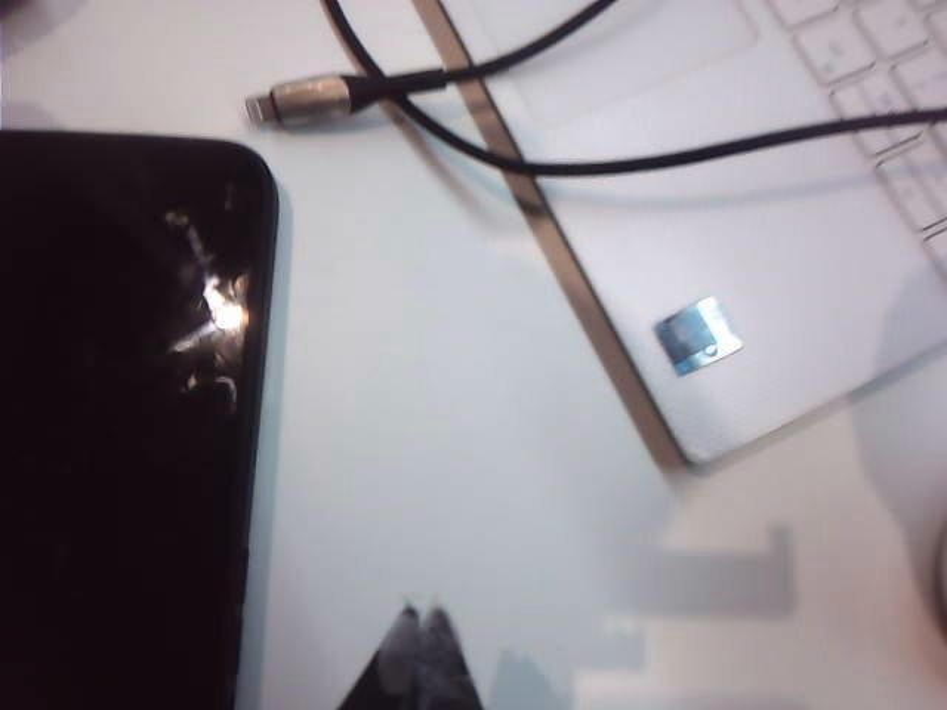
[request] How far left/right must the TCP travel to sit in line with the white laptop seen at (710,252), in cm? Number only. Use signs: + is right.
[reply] +6.4
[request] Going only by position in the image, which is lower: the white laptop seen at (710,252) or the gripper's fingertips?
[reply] the gripper's fingertips
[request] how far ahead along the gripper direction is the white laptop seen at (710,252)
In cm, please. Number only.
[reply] 9.7
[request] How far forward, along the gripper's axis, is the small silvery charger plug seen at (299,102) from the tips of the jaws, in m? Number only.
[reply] 0.115
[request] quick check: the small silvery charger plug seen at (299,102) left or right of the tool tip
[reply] left
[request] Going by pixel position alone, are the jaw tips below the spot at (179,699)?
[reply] no
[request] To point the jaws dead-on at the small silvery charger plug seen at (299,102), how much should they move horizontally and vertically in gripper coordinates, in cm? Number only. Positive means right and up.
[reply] (-3.9, +4.7)
